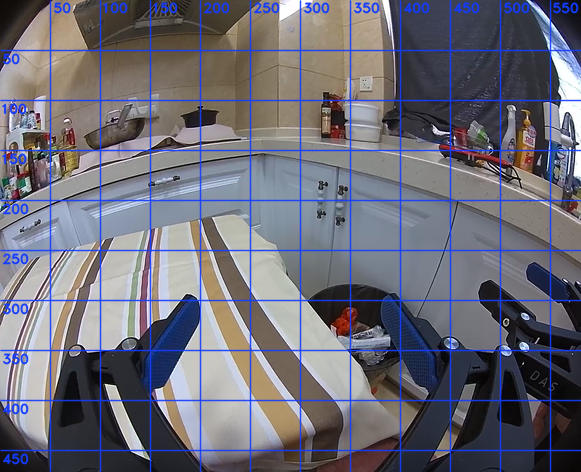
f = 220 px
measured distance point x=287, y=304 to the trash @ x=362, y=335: 0.346 meters
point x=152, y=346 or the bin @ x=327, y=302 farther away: The bin @ x=327, y=302
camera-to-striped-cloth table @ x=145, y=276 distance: 0.321 meters
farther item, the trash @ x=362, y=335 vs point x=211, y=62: Point x=211, y=62
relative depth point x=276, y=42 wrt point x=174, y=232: 0.278 meters
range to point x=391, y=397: 0.606 meters
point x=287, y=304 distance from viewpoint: 0.284 meters
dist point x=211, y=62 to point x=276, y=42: 0.498 meters
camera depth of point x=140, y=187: 0.624 meters
